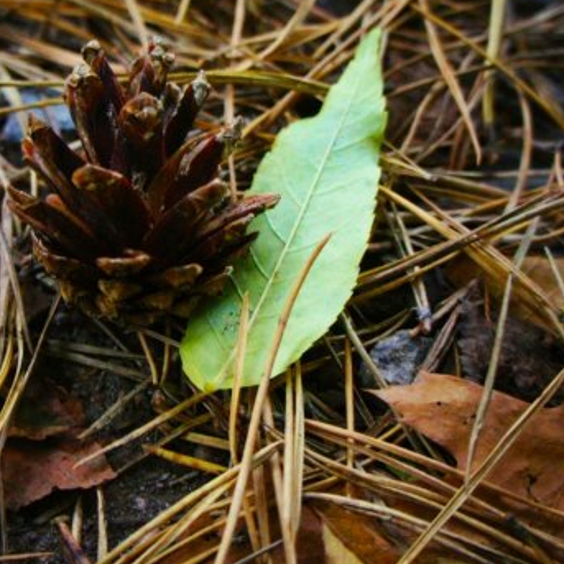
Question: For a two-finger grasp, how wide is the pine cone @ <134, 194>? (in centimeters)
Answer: ~4.4 centimeters.

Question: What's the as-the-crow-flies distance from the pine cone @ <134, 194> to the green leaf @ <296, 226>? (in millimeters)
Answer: ~31 millimeters.

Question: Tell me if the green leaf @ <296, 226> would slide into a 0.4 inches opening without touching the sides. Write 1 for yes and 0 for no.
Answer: 0

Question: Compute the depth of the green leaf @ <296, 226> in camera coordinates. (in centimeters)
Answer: ~15.5 centimeters.

